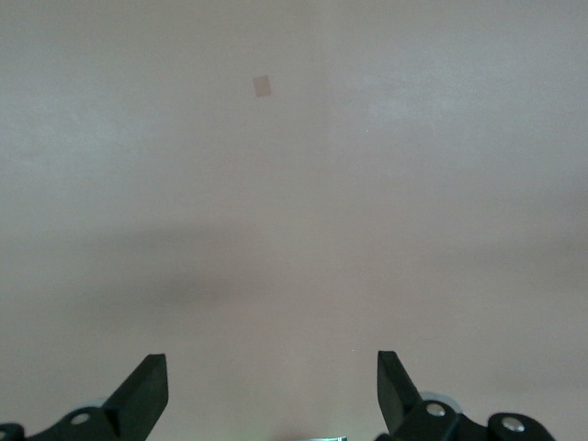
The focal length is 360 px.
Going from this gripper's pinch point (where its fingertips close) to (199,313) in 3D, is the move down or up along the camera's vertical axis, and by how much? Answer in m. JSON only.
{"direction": "down", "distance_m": 0.091}

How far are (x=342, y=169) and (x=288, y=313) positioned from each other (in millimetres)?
260

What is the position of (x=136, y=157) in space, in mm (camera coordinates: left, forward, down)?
(253, 559, -106)

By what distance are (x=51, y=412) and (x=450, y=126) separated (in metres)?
0.85

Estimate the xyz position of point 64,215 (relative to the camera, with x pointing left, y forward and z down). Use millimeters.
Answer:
(376, 573, -15)

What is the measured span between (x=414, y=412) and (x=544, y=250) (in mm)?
628

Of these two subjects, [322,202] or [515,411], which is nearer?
[322,202]

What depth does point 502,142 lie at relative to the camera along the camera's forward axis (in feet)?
1.85

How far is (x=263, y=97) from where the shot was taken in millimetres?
546

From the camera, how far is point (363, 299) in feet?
2.00

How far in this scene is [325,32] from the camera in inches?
20.87

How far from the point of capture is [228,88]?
0.54 m

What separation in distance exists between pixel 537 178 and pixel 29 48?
31.99 inches

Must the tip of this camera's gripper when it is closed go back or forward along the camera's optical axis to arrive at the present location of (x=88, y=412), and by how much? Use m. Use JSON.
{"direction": "back", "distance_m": 0.062}

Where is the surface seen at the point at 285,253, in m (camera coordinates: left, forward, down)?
(0.019, 0.592, 0.047)

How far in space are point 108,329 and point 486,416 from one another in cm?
70.3

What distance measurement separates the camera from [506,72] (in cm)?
54.5

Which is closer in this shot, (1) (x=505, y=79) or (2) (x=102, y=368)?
(1) (x=505, y=79)

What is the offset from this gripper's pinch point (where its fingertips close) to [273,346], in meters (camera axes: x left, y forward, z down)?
(0.031, 0.459, 0.152)

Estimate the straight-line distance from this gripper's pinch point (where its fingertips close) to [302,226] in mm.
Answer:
425

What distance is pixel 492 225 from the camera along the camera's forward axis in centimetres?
59.0

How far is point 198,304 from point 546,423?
0.68 metres

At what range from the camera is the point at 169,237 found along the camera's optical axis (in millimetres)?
583

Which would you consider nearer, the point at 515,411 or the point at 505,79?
the point at 505,79

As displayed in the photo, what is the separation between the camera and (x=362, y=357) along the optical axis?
2.069 ft
